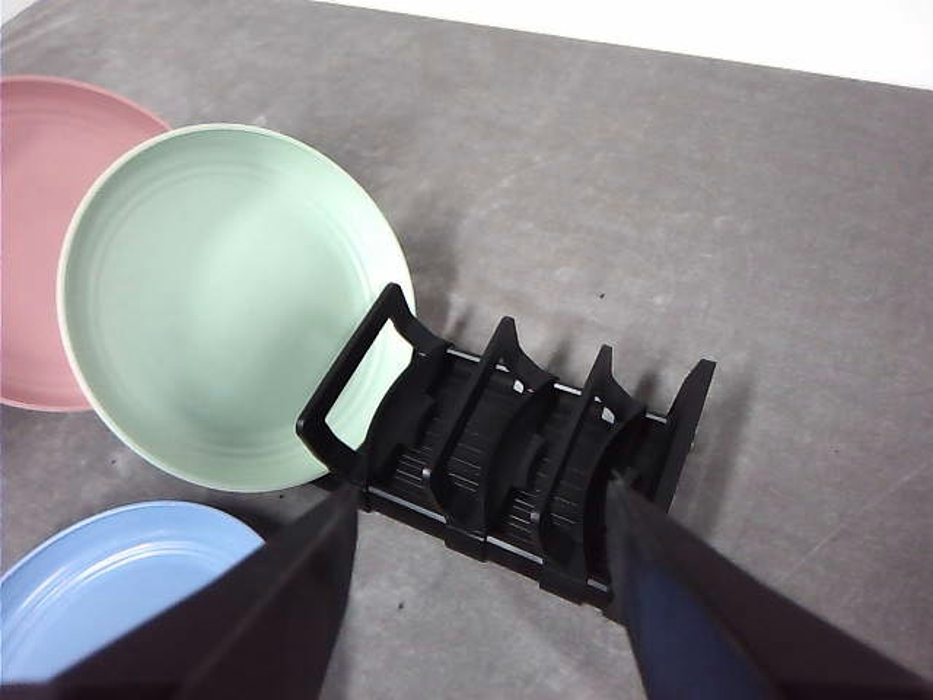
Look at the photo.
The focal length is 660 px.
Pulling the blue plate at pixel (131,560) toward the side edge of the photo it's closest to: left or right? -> Left
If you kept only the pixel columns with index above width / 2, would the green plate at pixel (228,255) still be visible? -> No
